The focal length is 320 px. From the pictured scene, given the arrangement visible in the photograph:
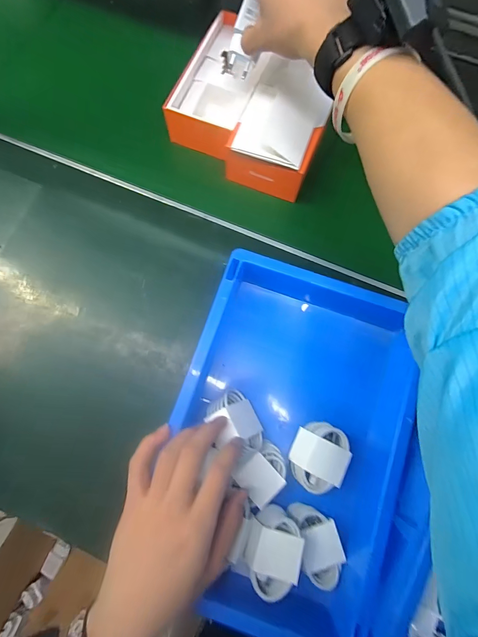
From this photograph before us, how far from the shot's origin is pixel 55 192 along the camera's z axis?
409 millimetres

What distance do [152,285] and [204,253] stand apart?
0.249ft

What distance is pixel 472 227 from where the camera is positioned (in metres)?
0.16

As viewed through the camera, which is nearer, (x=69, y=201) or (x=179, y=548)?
(x=179, y=548)

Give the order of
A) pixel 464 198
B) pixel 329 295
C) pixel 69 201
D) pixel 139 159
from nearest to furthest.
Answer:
1. pixel 464 198
2. pixel 329 295
3. pixel 69 201
4. pixel 139 159

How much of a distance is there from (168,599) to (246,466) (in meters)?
0.12

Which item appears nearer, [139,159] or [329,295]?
[329,295]

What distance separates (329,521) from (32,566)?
2.178 ft

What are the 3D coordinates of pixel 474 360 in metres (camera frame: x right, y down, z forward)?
(0.110, 0.020, 0.149)

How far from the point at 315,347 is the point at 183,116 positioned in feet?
1.09

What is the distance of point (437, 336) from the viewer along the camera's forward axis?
17.1cm

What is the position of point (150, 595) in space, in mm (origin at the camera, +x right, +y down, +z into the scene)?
(-62, 194, 221)

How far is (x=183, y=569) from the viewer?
0.22 meters

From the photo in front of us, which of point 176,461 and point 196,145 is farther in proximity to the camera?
point 196,145

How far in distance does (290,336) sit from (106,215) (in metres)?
0.28

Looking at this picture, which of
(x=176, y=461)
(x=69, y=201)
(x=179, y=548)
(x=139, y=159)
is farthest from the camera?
(x=139, y=159)

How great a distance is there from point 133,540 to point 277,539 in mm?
123

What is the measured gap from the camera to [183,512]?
237 mm

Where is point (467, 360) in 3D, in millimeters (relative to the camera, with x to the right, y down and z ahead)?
(108, 20, 151)

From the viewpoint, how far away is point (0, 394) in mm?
351

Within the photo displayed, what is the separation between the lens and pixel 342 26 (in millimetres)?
229

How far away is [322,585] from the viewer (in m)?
0.29

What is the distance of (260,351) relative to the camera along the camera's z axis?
37.6 cm
